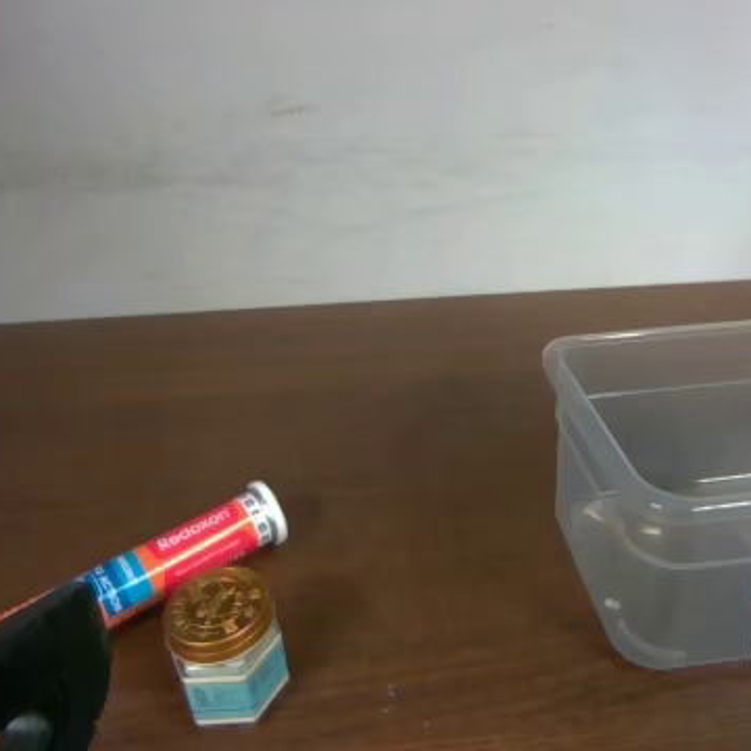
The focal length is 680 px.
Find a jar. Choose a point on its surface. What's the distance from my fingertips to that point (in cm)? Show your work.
Where the fingertips would meet: at (433, 616), depth ≈ 9.5 cm
Jar: at (222, 633), depth ≈ 24.3 cm
Forward = object depth - fingertip depth = 24.3 - 9.5 = 14.8 cm
Right of the fingertips ≈ -7.8 cm
Down from the fingertips ≈ 5.8 cm
Straight-line distance = sqrt(forward^2 + right^2 + down^2) = sqrt(14.8^2 + (-7.8)^2 + 5.8^2) = 17.7 cm
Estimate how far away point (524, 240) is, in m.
0.614
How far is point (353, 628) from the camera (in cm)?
30.4
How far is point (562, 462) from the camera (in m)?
0.316
